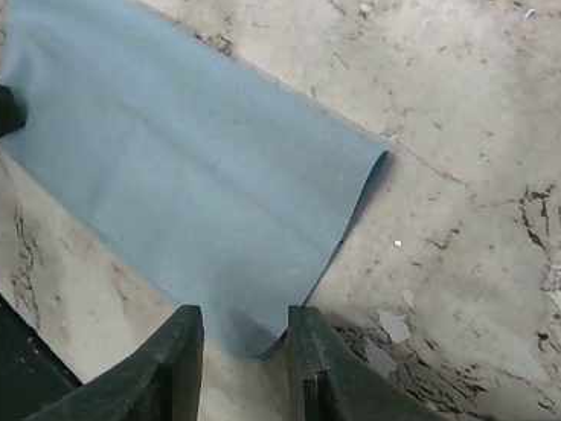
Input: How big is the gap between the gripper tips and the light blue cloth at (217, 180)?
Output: Around 1.5 in, I'd say.
